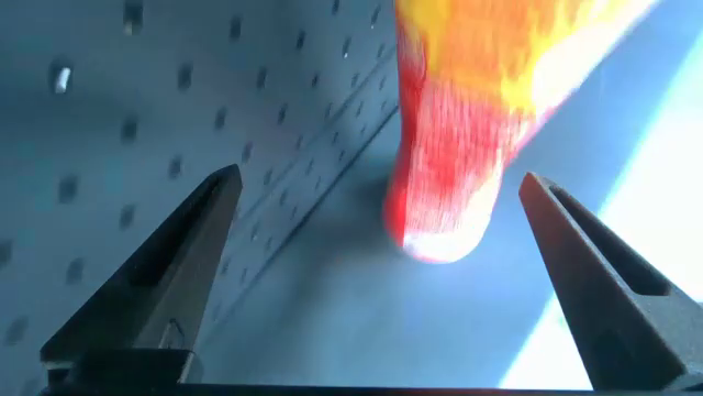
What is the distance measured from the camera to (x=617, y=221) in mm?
229

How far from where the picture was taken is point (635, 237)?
0.224 metres

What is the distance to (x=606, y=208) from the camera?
0.234 metres

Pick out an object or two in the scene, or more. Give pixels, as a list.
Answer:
- back can (450, 165)
